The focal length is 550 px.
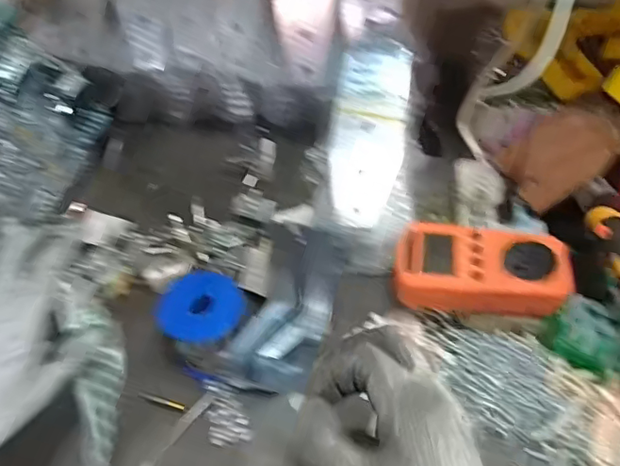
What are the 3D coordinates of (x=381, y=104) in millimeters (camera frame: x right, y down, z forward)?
(62, -113, 479)

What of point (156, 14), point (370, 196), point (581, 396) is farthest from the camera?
point (156, 14)

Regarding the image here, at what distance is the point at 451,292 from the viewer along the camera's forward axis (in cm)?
42.7

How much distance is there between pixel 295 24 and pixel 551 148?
10.49 inches

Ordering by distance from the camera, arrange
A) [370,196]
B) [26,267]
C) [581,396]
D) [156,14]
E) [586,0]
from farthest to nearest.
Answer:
[586,0] > [156,14] > [370,196] > [581,396] > [26,267]

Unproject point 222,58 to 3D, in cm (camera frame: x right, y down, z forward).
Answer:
(-8.9, -17.8, 55.5)

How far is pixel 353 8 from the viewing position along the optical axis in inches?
19.63

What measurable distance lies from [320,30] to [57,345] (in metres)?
0.356

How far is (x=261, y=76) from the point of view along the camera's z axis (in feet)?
1.840

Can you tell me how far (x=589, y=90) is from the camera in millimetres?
548

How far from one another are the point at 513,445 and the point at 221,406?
21.6 cm

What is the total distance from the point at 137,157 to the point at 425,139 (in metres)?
0.347

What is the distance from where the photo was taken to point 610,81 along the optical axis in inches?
20.14

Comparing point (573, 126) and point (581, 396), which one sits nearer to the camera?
point (581, 396)

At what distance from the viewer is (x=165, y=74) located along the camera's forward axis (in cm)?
60.3

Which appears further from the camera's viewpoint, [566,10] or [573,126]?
[573,126]

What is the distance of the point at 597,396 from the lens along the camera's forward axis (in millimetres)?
410

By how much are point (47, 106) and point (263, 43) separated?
0.777 ft

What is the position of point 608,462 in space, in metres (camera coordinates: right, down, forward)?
(0.204, 0.156, 0.388)

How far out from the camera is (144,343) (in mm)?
513

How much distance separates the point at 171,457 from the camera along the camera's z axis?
1.347 ft

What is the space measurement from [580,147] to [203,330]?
0.365 m

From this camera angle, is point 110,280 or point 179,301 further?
point 110,280
